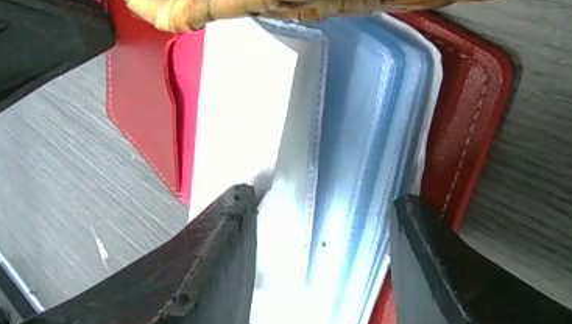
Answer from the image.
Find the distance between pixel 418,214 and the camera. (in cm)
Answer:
12.5 cm
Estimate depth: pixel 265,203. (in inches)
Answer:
6.5 in
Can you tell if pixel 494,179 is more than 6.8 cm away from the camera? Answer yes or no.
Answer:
yes
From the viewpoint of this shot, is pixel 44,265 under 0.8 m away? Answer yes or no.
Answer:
yes
